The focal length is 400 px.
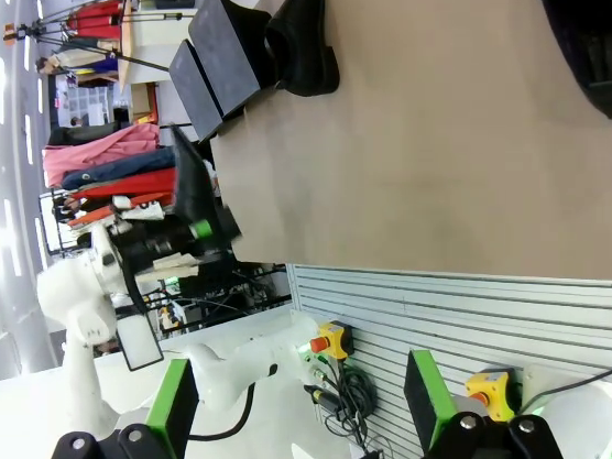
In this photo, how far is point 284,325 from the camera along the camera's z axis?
133.1 centimetres

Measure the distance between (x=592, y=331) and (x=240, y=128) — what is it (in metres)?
0.89

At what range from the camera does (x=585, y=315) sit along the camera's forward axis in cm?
45.3

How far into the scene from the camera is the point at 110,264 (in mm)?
621

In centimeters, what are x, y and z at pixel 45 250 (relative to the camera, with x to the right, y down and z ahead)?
(-366.1, 25.7, 480.2)

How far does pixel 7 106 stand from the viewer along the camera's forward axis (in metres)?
3.88

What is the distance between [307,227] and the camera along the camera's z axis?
31.95 inches

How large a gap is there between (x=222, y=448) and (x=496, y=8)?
1.35 meters

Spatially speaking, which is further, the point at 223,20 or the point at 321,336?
the point at 321,336

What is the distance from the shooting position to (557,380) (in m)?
0.50

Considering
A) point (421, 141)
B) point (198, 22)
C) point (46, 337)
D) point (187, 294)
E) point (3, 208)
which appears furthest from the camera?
point (46, 337)

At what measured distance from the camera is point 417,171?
0.52m

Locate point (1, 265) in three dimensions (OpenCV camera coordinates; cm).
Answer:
(-335.6, 36.1, 350.0)

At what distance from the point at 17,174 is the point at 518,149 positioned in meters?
5.45

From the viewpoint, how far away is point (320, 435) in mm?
1257

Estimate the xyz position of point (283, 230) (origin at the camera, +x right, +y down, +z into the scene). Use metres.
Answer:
(-0.051, 0.002, 0.907)

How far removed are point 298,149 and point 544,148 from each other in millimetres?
500

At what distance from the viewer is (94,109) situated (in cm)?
513.4

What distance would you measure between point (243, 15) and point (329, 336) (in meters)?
0.77

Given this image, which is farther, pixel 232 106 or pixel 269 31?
pixel 232 106

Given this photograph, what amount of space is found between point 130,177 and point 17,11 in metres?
4.55

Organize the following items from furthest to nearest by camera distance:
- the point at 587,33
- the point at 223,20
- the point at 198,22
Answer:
the point at 198,22 > the point at 223,20 > the point at 587,33

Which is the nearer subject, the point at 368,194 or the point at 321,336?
the point at 368,194
